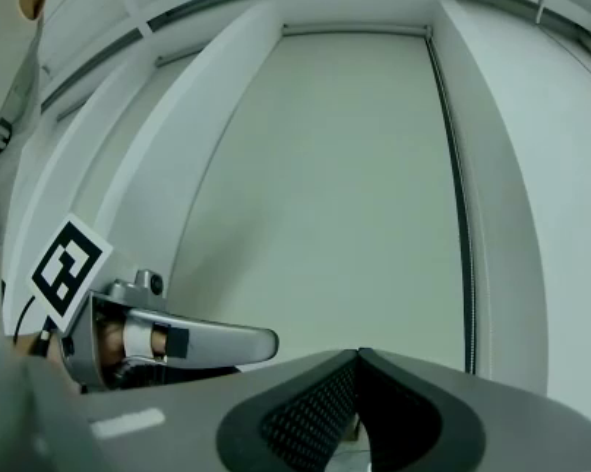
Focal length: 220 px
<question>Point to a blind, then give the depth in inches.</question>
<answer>(x=334, y=200), 21.3 in</answer>
